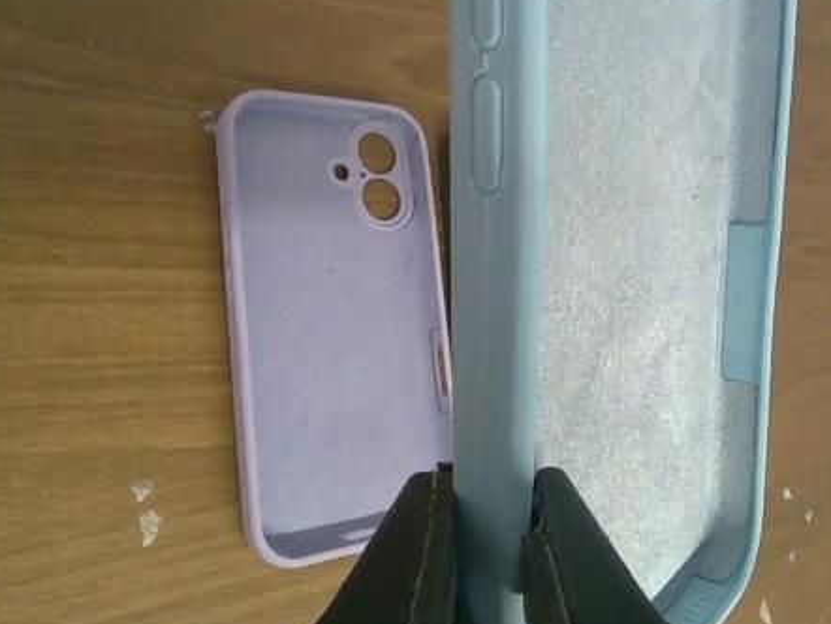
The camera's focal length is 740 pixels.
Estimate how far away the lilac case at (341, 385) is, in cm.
24.5
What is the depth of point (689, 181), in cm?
12.1
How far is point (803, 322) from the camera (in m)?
0.430
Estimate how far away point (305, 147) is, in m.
0.254
